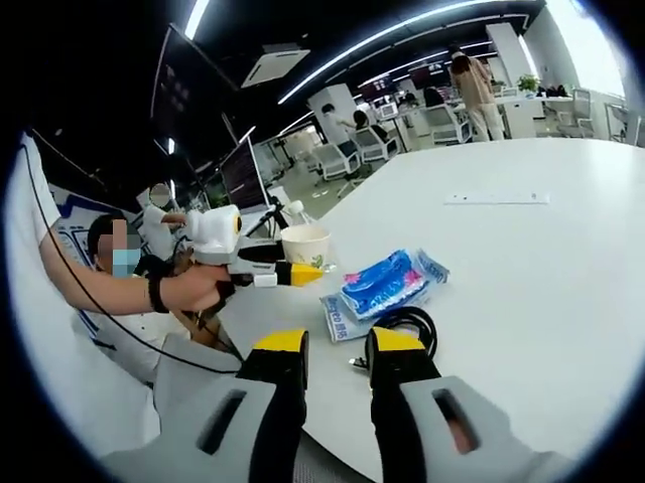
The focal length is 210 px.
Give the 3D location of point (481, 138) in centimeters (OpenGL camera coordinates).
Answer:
(179.3, 116.1, -191.9)

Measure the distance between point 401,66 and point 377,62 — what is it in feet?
2.20

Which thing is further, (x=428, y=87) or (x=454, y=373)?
(x=428, y=87)

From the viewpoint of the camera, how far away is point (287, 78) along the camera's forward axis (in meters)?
4.17

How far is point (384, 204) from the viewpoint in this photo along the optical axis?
2.159 ft

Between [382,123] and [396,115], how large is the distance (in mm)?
290

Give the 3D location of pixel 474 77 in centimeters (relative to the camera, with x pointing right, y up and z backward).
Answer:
(153.9, 170.6, -144.2)

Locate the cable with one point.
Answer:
[403, 319]

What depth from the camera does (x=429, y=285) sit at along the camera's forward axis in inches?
11.85

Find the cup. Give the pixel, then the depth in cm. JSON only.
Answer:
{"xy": [305, 245], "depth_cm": 27.8}

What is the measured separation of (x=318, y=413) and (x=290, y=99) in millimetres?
6496

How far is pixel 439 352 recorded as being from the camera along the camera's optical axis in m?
0.21

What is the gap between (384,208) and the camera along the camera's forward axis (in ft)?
2.07

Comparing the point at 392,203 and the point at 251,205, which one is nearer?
the point at 392,203

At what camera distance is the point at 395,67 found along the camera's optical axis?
4.06 m

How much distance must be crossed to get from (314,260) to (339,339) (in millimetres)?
130

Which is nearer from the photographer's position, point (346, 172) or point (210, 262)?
point (210, 262)

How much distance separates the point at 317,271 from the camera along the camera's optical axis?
0.934 feet

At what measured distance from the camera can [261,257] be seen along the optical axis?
0.32 metres
